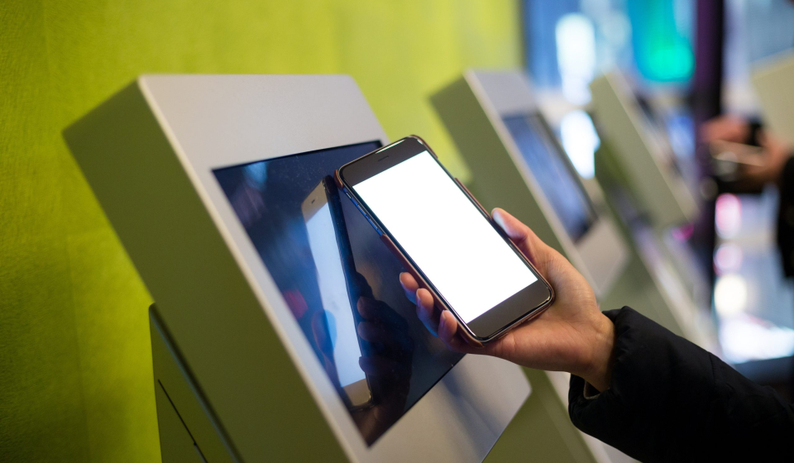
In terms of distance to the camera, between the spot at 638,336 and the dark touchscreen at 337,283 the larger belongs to the spot at 638,336.
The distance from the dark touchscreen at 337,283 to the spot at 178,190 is 131 millimeters.
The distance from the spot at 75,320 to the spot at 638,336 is 456 millimeters.
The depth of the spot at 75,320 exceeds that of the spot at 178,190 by 180 millimeters.
